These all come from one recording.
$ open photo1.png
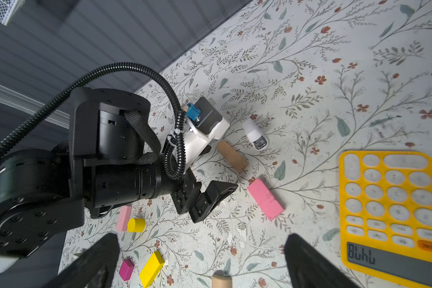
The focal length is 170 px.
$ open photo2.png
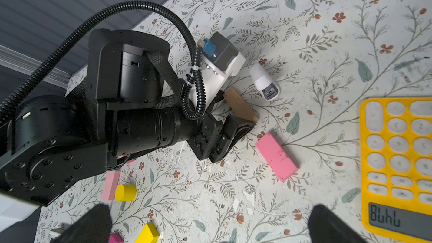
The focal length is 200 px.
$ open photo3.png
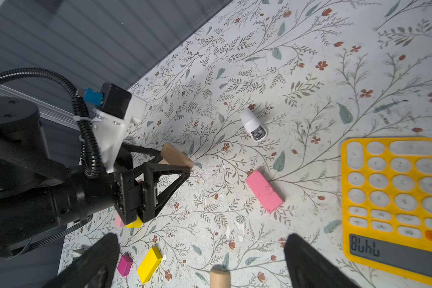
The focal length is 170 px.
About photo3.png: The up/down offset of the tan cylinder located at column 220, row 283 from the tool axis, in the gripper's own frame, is 212 mm down.
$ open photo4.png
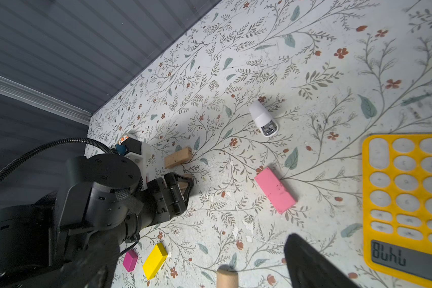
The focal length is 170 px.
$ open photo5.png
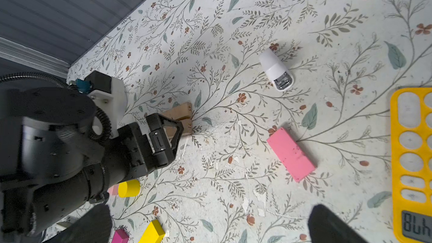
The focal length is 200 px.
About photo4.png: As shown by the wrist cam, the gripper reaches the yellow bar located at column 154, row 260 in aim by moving down.
